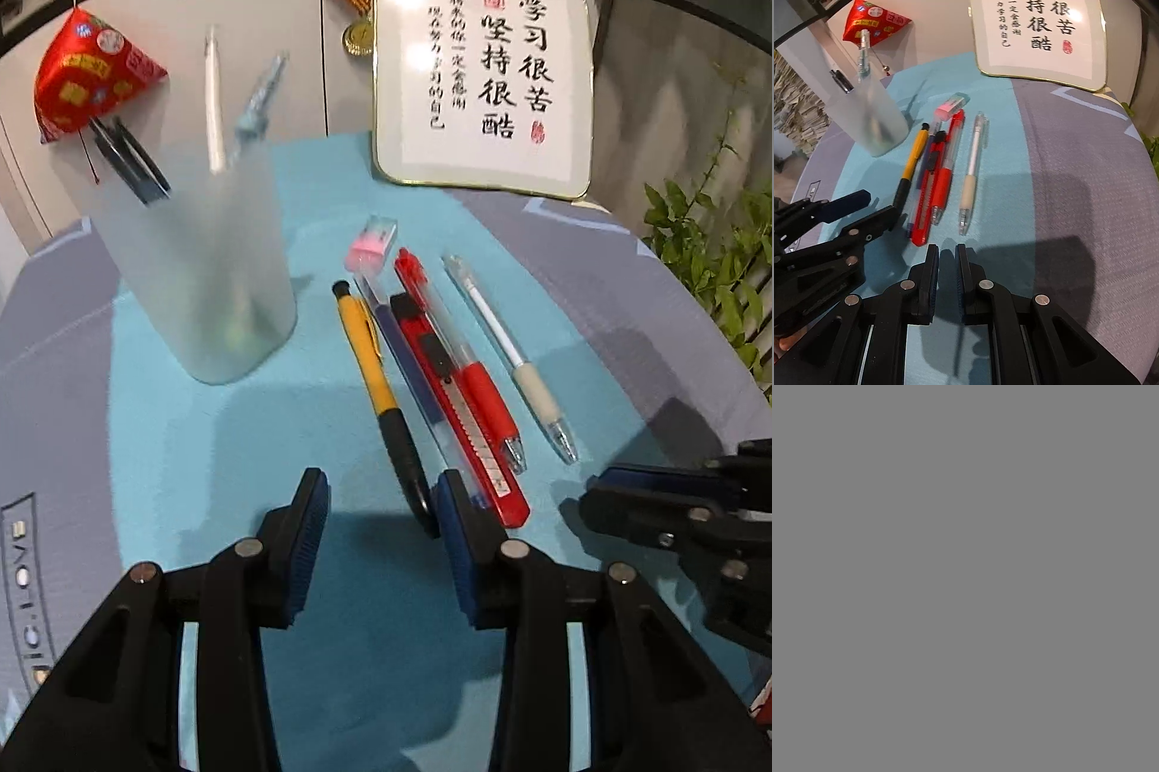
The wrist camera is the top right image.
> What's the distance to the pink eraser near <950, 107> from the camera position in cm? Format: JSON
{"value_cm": 20.5}
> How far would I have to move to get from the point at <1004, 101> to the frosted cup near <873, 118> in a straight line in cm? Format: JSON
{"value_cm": 15.2}
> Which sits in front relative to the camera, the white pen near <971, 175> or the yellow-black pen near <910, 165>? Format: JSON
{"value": "white pen"}
